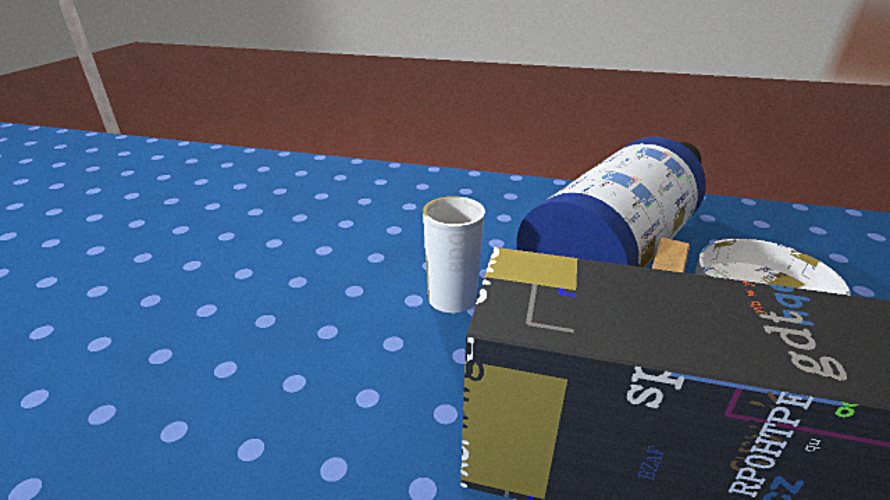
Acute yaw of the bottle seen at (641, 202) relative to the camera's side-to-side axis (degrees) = 50
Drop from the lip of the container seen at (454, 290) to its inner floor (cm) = 5.8
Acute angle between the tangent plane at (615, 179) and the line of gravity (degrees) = 87
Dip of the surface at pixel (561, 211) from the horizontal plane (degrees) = 90
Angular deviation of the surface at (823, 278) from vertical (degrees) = 5
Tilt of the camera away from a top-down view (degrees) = 57
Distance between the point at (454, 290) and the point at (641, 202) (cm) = 11.8
